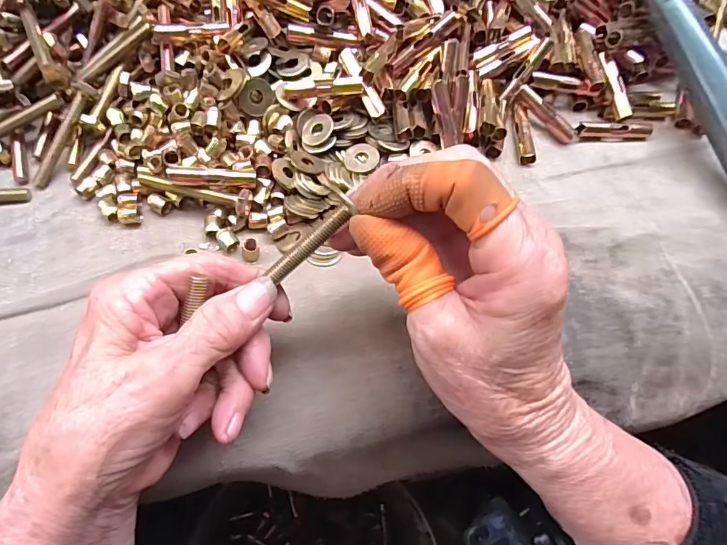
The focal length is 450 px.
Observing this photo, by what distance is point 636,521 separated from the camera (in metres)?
0.178

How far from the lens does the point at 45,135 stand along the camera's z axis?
0.249 m

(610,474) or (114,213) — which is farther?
(114,213)

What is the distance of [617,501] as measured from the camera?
178 mm

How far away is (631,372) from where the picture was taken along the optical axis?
0.263 meters

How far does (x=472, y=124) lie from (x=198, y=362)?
0.226m

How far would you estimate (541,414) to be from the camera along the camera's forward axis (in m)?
0.169

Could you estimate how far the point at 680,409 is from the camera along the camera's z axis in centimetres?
28.0

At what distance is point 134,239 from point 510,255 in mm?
200

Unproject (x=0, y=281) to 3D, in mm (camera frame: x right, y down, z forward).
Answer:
(-194, 5, 218)

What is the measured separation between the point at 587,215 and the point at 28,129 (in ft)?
1.134

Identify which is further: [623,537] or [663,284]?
[663,284]

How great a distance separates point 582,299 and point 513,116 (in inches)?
5.31

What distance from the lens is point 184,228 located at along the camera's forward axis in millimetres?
247

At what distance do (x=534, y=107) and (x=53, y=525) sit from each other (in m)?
0.340

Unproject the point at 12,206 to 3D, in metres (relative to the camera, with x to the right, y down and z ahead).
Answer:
(-0.202, -0.038, 0.235)

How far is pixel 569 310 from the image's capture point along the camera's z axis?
0.261 meters

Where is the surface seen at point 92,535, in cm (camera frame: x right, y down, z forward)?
(-9.9, 9.6, 15.3)

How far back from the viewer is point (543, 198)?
29.5 centimetres

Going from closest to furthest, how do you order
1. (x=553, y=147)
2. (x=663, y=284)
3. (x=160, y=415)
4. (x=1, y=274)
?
(x=160, y=415), (x=1, y=274), (x=663, y=284), (x=553, y=147)

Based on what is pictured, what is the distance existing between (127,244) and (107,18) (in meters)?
0.141

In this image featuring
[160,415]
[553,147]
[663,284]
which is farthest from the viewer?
[553,147]

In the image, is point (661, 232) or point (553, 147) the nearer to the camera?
point (661, 232)
